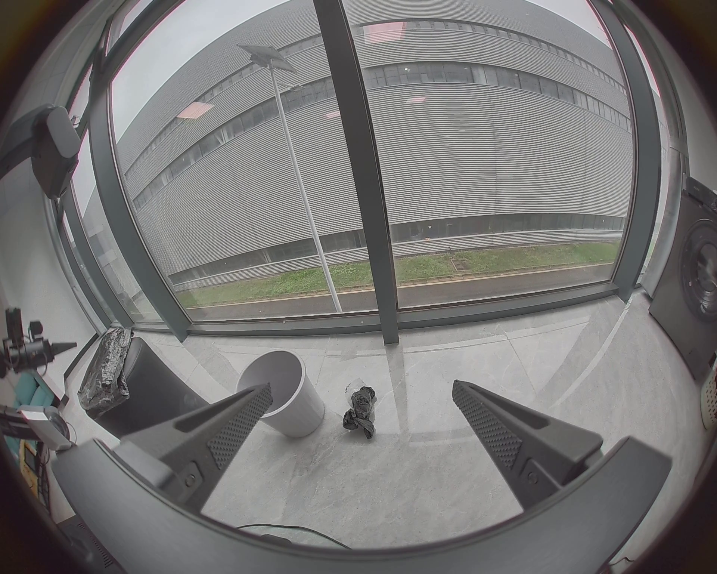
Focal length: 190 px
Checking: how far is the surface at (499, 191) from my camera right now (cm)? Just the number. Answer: 55.8
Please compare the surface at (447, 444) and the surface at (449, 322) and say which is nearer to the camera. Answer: surface at (447, 444)
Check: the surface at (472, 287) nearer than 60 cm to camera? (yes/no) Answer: No
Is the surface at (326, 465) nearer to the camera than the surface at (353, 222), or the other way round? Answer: surface at (326, 465)
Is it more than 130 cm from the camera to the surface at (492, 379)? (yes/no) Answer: No
